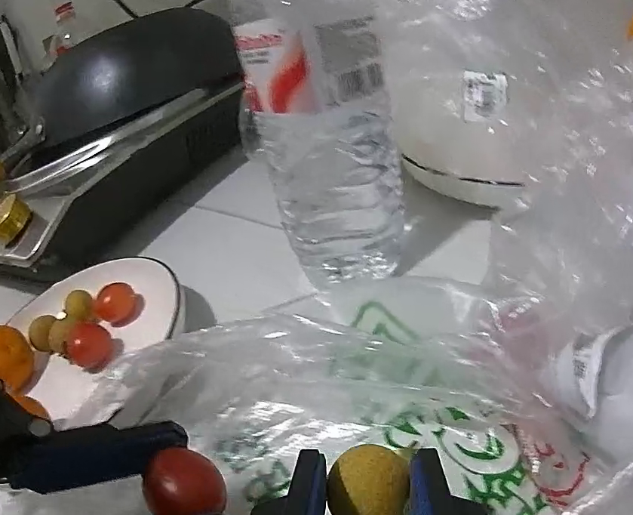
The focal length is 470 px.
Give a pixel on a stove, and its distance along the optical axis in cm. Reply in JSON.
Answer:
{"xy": [159, 158], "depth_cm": 40.7}

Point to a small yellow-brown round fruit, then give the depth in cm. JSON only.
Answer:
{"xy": [367, 488], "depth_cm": 11.0}

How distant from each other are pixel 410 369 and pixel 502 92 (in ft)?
0.62

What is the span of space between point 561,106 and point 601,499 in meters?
0.14

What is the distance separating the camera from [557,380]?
0.397 feet

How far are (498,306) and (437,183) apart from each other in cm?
15.4

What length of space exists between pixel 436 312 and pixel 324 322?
0.159 ft

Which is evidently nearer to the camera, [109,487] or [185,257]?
[109,487]

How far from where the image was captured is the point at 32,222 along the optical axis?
12.59 inches

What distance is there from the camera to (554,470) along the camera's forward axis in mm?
129

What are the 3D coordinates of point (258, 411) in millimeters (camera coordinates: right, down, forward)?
(-26, 66, 194)

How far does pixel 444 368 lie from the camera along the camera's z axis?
0.582ft

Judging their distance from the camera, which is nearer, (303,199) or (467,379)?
(467,379)

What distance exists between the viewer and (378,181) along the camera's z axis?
0.23 meters

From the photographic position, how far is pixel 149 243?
38.8 centimetres

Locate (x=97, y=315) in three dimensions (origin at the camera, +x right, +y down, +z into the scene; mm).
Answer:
(-146, 33, 283)

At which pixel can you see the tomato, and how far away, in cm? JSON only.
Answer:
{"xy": [182, 485], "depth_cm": 11.8}

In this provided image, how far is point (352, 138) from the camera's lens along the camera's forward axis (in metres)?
0.21

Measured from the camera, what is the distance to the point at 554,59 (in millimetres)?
244

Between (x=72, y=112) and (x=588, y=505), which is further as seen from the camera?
(x=72, y=112)
